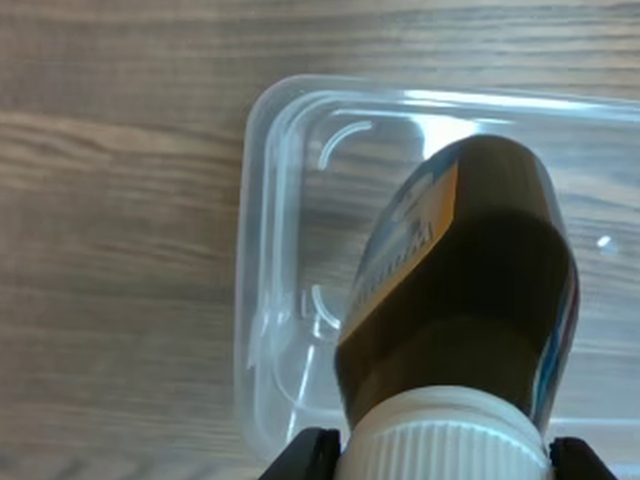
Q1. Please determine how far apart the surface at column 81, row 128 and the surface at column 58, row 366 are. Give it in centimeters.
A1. That's roughly 11.1 cm.

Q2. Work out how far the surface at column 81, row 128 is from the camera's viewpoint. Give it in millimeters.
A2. Roughly 311 mm from the viewpoint.

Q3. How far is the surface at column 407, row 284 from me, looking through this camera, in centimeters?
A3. 11.0 cm.

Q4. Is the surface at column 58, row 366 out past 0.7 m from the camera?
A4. no

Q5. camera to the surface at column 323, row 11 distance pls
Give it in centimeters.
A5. About 29.5 cm from the camera.

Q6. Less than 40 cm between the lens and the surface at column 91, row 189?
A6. yes

